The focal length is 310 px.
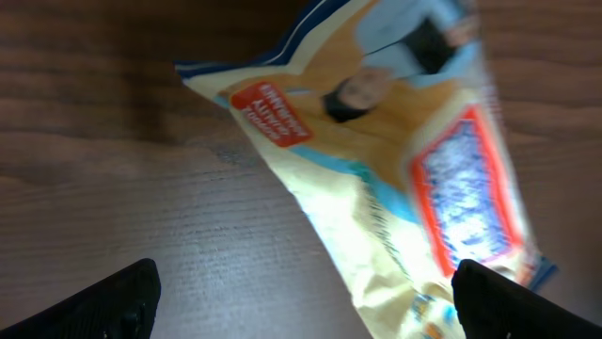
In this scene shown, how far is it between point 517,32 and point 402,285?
0.16 metres

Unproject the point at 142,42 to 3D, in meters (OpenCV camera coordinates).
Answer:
(-0.068, -0.054, 0.129)

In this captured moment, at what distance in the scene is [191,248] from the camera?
0.505 feet

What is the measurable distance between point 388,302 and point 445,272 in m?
0.03

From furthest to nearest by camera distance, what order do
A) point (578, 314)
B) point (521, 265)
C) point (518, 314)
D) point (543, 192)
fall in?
1. point (578, 314)
2. point (543, 192)
3. point (521, 265)
4. point (518, 314)

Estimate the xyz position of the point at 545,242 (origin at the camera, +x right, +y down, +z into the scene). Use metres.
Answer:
(0.172, 0.052, 0.215)

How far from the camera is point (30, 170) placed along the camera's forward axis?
12.9 cm

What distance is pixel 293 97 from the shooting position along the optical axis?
0.12m

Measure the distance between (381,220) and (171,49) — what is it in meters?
0.12

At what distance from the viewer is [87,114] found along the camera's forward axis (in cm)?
12.9

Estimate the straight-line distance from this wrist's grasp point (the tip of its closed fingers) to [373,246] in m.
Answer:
0.07

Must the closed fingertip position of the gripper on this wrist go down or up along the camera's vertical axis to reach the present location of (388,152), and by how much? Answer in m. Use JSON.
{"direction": "up", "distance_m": 0.041}

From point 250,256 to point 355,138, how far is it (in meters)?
0.08

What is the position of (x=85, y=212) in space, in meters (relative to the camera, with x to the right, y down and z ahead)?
(-0.099, 0.019, 0.138)

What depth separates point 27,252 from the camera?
136 millimetres

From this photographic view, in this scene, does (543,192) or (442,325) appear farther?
(543,192)

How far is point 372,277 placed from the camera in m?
0.16

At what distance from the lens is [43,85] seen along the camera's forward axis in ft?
0.41

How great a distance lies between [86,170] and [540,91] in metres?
0.25

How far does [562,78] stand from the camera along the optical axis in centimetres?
18.7

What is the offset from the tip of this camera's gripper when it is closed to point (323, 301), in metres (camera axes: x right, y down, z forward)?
(0.013, 0.045, 0.086)

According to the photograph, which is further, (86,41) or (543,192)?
(543,192)

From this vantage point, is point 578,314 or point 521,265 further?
point 578,314

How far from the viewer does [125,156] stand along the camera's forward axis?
0.449 ft

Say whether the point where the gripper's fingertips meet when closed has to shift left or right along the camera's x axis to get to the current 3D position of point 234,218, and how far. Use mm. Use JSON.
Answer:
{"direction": "left", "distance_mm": 34}

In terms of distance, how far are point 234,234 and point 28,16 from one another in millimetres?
124

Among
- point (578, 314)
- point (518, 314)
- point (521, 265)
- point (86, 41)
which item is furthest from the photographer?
point (578, 314)
